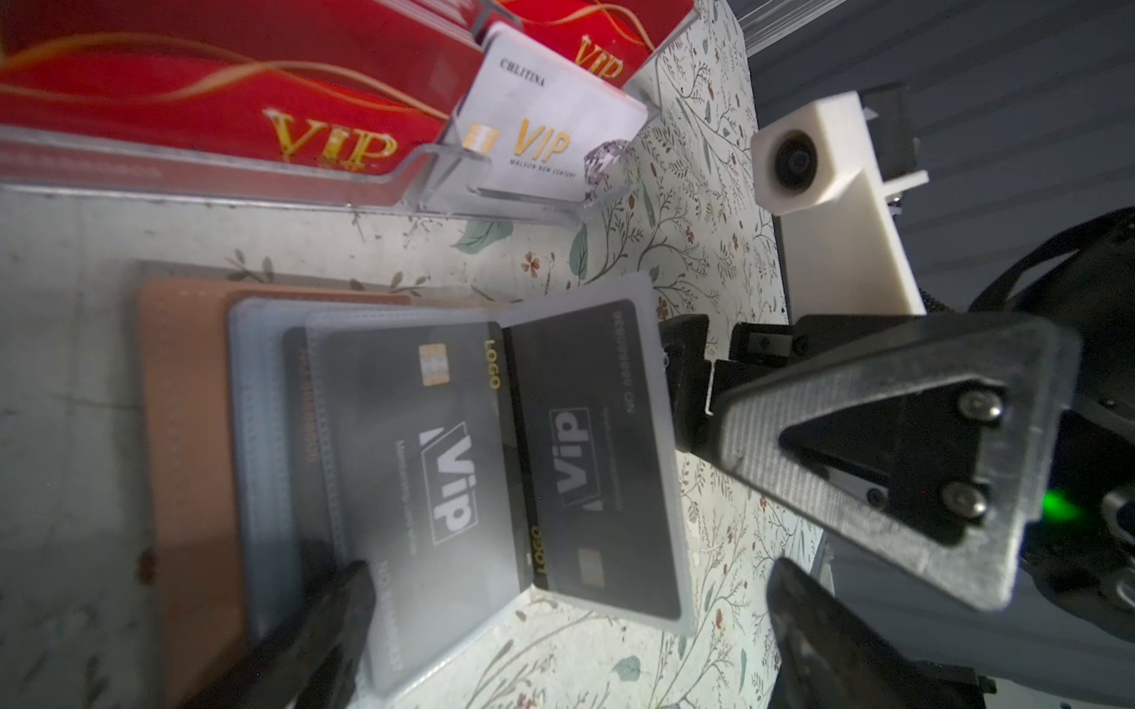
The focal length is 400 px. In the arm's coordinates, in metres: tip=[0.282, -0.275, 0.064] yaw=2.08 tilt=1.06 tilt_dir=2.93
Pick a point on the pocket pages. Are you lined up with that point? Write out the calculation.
Pocket pages: at (270, 441)
Going straight down, the gripper lands at: (466, 562)
Offset right in the image: about -0.053 m
Offset up in the image: about 0.031 m
Image right, in the arm's axes = (cos(yaw), sin(yaw)) = (cos(2.08), sin(2.08)) = (-0.487, 0.873)
Image up, in the arm's axes = (-sin(yaw), cos(yaw)) = (-0.873, -0.487)
Move = offset right * image right + offset up * image up = -0.053 * (-0.487, 0.873) + 0.031 * (-0.873, -0.487) = (-0.001, -0.061) m
Target = tip + move = (0.282, -0.275) + (-0.001, -0.061) = (0.281, -0.336) m
Distance to move = sqrt((-0.001)^2 + (-0.061)^2) = 0.061 m
Lined up (within 0.02 m)? 0.061 >= 0.02, so no
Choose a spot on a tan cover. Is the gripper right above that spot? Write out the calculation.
Tan cover: at (178, 441)
Going straight down, the gripper lands at: (466, 562)
Offset right in the image: about -0.067 m
Offset up in the image: about 0.030 m
Image right, in the arm's axes = (cos(yaw), sin(yaw)) = (cos(2.08), sin(2.08)) = (-0.487, 0.873)
Image up, in the arm's axes = (-sin(yaw), cos(yaw)) = (-0.873, -0.487)
Move = offset right * image right + offset up * image up = -0.067 * (-0.487, 0.873) + 0.030 * (-0.873, -0.487) = (0.006, -0.073) m
Target = tip + move = (0.282, -0.275) + (0.006, -0.073) = (0.288, -0.348) m
Distance to move = sqrt(0.006^2 + (-0.073)^2) = 0.073 m
Lined up (within 0.02 m)? 0.073 >= 0.02, so no
